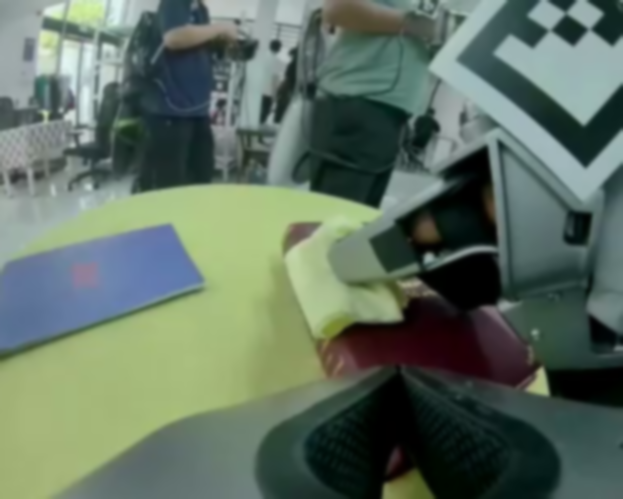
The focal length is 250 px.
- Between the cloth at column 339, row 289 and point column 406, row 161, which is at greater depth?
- Point column 406, row 161.
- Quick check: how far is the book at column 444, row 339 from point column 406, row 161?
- 534.5 centimetres.
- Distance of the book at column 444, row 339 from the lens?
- 13.5 centimetres.
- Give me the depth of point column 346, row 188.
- 68.4 centimetres.
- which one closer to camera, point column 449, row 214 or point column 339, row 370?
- Point column 449, row 214.
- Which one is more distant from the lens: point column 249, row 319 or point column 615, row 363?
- Point column 249, row 319.
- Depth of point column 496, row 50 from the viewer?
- 5.7 centimetres.
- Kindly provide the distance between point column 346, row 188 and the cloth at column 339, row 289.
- 56.8 centimetres.
